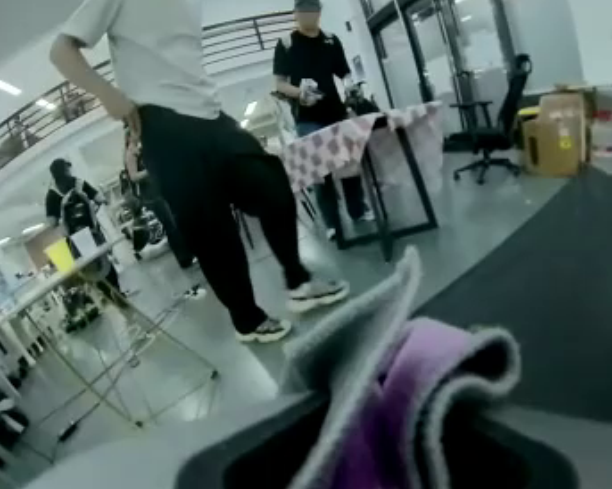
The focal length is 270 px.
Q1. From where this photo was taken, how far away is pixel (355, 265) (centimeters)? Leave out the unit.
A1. 151

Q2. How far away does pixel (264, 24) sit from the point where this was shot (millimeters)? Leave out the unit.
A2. 4610

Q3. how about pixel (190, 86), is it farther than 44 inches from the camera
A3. No.

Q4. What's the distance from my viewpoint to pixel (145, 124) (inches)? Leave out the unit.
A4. 33

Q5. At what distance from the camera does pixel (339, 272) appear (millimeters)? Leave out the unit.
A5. 1497

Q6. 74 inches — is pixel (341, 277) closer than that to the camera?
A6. Yes.

